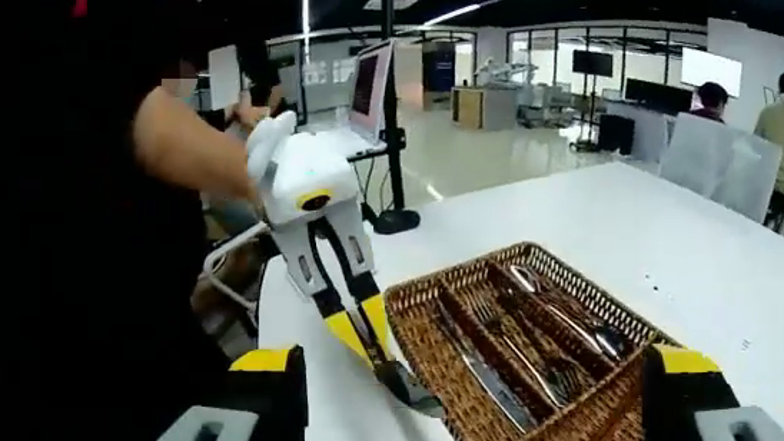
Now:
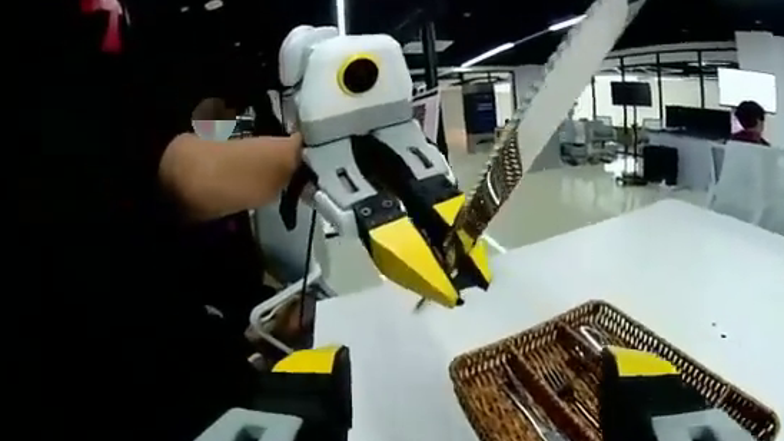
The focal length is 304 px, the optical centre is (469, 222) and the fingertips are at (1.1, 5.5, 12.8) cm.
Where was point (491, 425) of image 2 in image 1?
[420, 354]
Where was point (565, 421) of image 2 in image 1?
[492, 352]
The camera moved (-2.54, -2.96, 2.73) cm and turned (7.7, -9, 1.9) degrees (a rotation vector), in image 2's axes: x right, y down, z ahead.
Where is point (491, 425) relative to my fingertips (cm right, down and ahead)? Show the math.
Match in image 1: (420, 354)
Lens distortion: too large to triangulate
Depth ≈ 29.7 cm
Right of the camera ≈ 2.6 cm
Down from the camera ≈ 23.9 cm
Offset = (right, down, depth) - fingertips = (2.6, 23.9, 29.7) - (1.1, 5.5, 12.8) = (1.5, 18.4, 16.9) cm
Between the fingers? no
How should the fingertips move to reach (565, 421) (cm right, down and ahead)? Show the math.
Match in image 1: (492, 352)
Lens distortion: too large to triangulate
Depth ≈ 26.5 cm
Right of the camera ≈ 10.5 cm
Down from the camera ≈ 21.6 cm
Offset = (right, down, depth) - fingertips = (10.5, 21.6, 26.5) - (1.1, 5.5, 12.8) = (9.4, 16.1, 13.7) cm
Between the fingers? no
